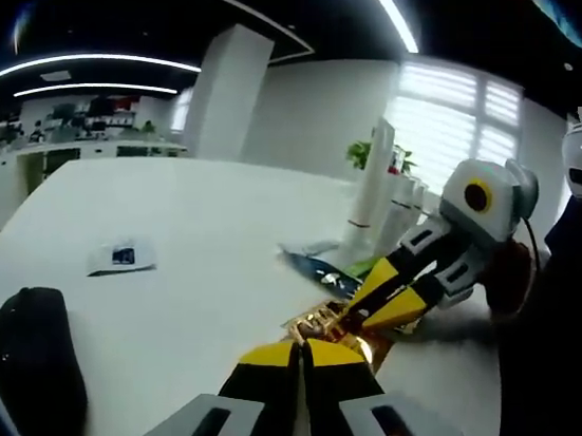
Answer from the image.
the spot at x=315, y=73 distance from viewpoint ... 3002 millimetres.
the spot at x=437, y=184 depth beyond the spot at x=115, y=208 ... 1865 millimetres.
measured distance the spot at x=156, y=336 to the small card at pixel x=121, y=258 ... 96 millimetres.
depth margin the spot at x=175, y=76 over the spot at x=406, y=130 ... 1886 millimetres.
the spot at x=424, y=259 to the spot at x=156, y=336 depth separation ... 75 millimetres.
